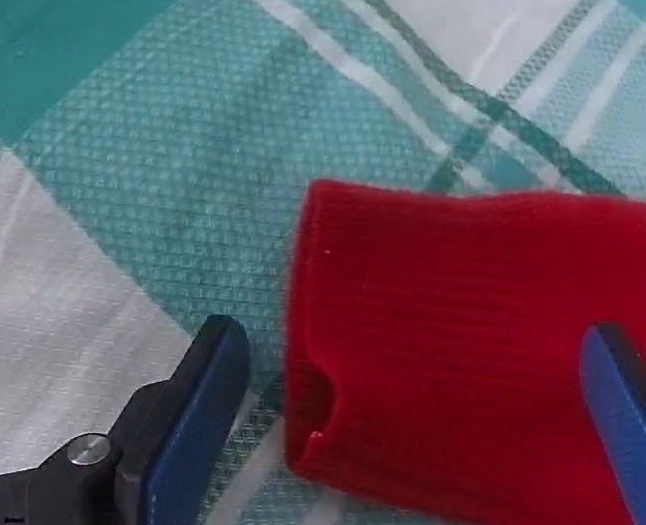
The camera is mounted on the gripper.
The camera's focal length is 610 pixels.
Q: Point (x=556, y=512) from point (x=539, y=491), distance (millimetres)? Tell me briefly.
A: As the crow flies, point (x=556, y=512) to point (x=539, y=491) is 7 millimeters.
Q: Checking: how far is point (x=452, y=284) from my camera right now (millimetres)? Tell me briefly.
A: Point (x=452, y=284) sits 127 millimeters from the camera.
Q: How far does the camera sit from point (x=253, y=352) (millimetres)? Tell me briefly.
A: Point (x=253, y=352) is at a depth of 118 millimeters.
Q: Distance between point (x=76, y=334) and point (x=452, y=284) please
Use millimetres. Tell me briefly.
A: Measured point to point, point (x=76, y=334) and point (x=452, y=284) are 77 millimeters apart.
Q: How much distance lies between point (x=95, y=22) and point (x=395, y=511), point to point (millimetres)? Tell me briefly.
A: Taking depth into account, point (x=95, y=22) and point (x=395, y=511) are 128 millimeters apart.
